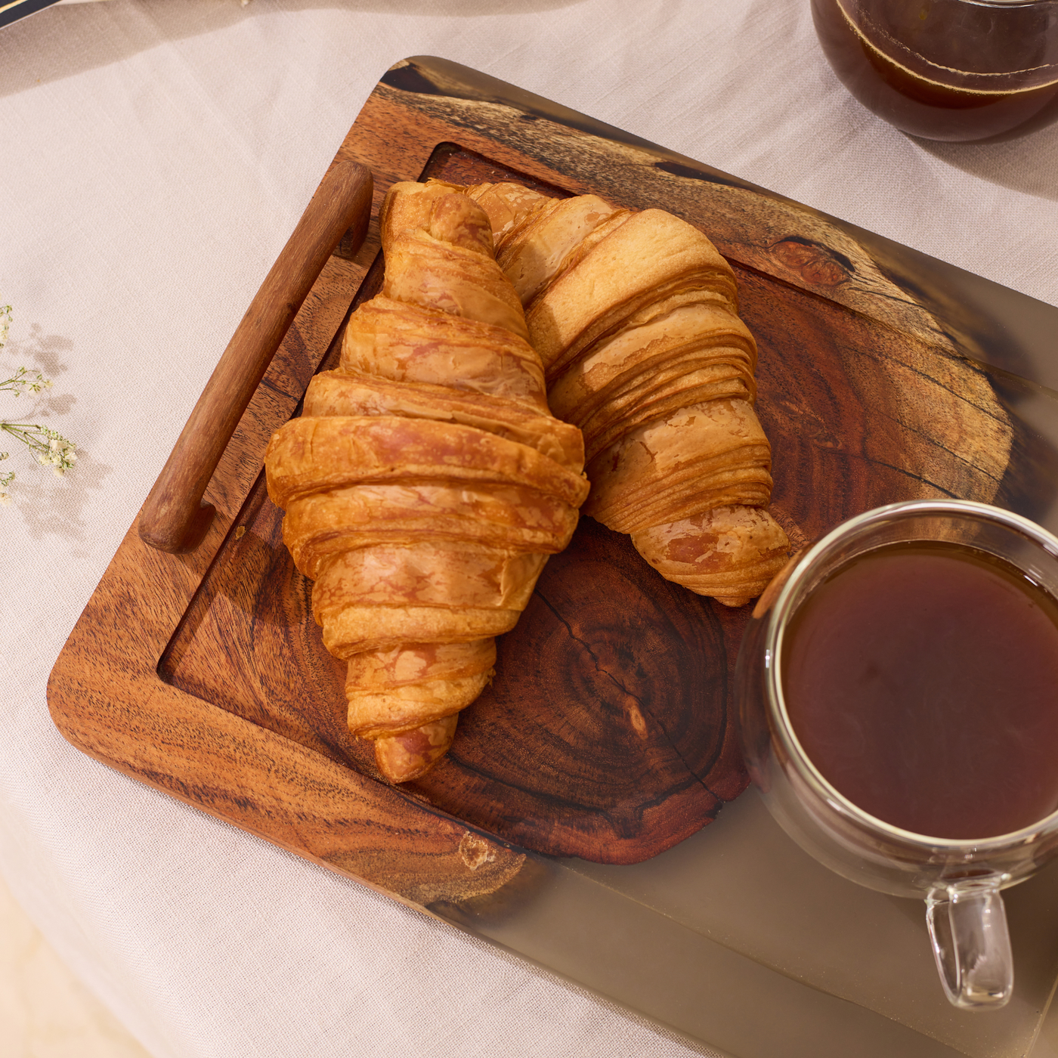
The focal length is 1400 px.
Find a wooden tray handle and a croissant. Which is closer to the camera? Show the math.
Wooden tray handle: pixel (251, 359), depth ≈ 38.3 cm
Croissant: pixel (425, 481), depth ≈ 34.8 cm
Comparison: 34.8 < 38.3
Closer: croissant
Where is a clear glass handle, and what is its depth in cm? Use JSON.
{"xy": [971, 943], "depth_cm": 32.7}
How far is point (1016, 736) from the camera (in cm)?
33.9
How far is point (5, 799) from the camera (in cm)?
42.3
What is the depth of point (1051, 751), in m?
0.338
